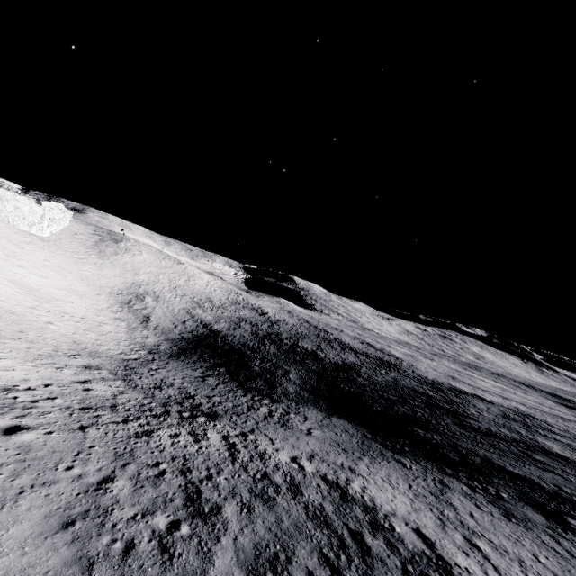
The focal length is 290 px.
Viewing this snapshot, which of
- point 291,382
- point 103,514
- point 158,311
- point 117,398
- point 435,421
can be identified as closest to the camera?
point 103,514

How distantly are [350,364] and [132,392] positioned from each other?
160 ft

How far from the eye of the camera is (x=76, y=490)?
10.4 m

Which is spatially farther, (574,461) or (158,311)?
(158,311)

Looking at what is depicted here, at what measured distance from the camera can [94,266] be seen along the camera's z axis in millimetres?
67688

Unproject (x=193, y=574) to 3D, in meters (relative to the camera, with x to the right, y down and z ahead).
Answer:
(-2.72, 8.30, 8.34)

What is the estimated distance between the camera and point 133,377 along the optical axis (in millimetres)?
31234

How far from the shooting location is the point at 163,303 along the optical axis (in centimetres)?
7062

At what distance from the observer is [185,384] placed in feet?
113

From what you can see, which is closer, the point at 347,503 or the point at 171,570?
the point at 171,570

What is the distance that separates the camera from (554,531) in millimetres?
17188

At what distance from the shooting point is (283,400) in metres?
37.5

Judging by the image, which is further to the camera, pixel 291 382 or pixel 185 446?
pixel 291 382

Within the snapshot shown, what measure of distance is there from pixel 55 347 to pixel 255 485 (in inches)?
1148

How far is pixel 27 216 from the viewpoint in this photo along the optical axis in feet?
194

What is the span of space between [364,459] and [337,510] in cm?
978

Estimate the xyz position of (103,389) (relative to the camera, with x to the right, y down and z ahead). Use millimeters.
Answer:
(-15357, 8448, 24031)

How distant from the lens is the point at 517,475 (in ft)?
82.1

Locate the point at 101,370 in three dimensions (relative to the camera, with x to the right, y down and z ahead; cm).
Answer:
(-1934, 853, 2983)

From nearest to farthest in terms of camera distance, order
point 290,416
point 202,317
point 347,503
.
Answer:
point 347,503, point 290,416, point 202,317

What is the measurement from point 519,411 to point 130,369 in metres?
67.1

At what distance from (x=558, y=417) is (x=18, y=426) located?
86850mm

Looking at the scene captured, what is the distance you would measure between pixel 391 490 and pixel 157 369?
31373mm
